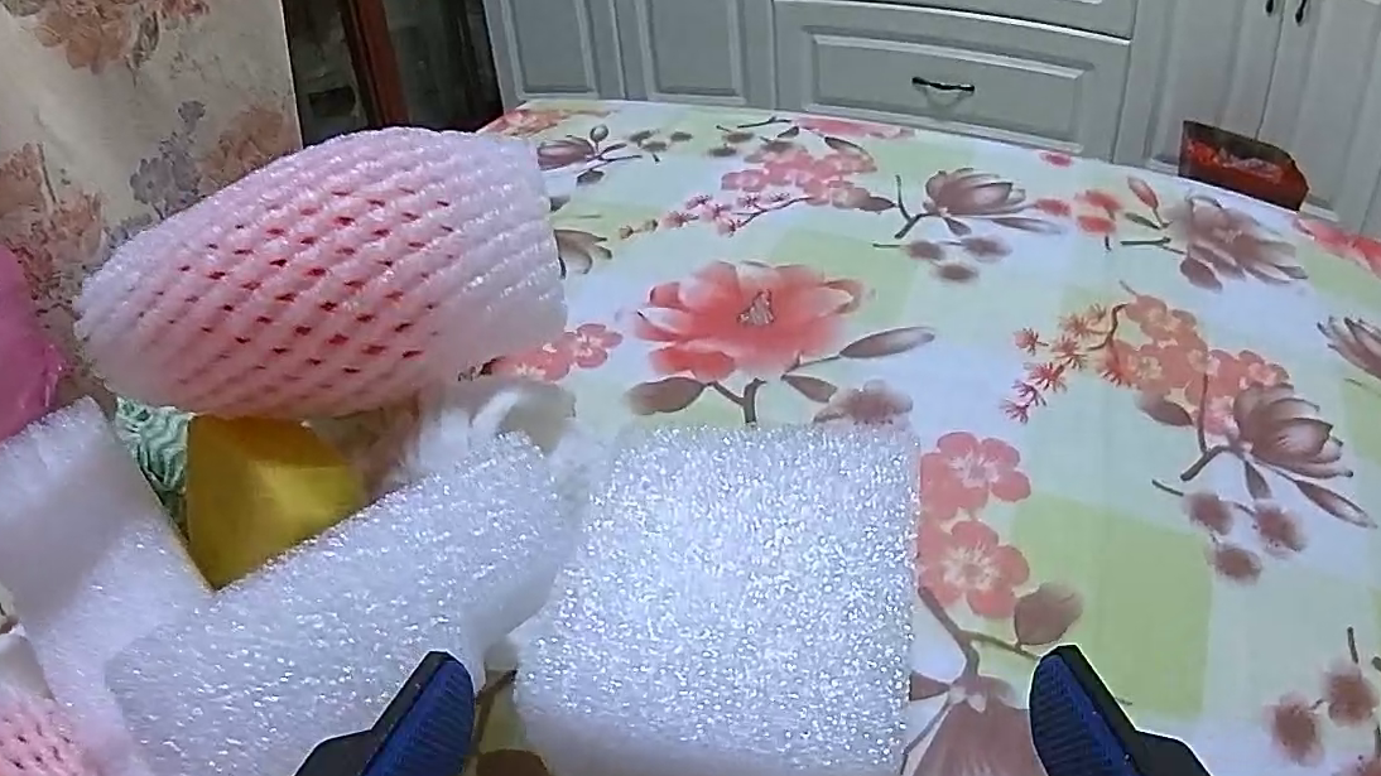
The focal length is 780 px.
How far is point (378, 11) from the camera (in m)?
1.505
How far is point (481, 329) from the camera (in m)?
0.171
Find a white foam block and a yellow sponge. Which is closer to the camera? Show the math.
White foam block: pixel (717, 658), depth ≈ 11.4 cm
Yellow sponge: pixel (268, 486), depth ≈ 14.8 cm
Comparison: 11.4 < 14.8
Closer to the camera: white foam block
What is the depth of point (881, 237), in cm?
29.9
